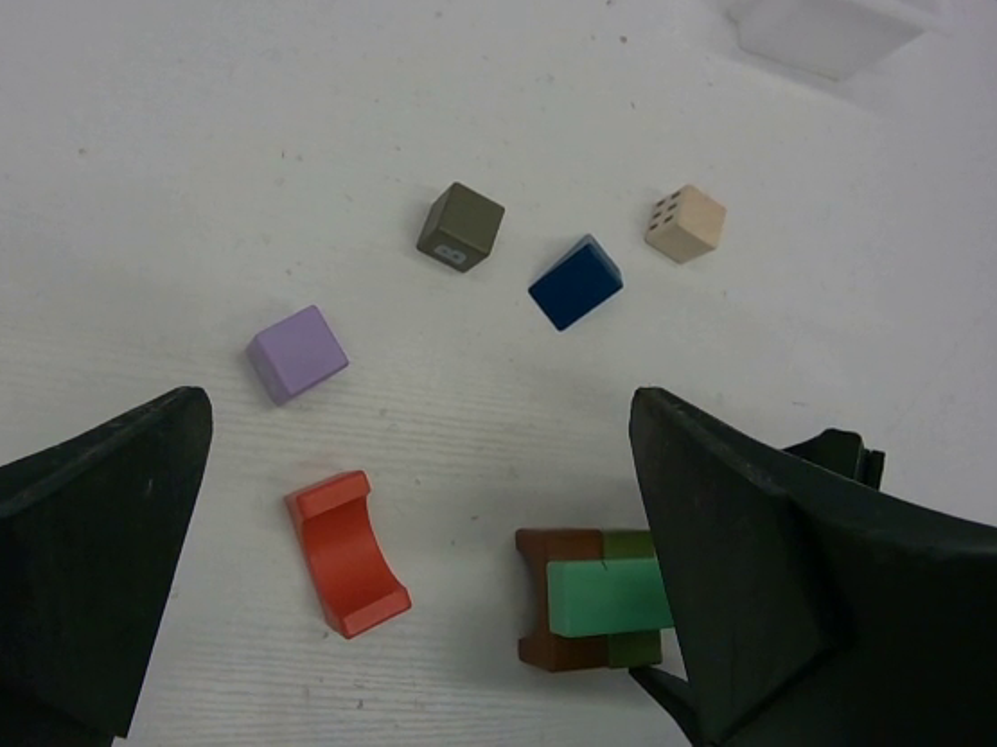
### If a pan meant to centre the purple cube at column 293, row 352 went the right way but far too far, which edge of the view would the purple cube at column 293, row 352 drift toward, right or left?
right

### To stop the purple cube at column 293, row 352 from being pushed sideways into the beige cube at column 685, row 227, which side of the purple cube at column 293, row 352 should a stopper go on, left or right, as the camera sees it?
right

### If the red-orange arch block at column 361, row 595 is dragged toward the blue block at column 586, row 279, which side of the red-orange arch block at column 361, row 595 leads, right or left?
right

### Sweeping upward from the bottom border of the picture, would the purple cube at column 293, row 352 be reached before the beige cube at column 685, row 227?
yes

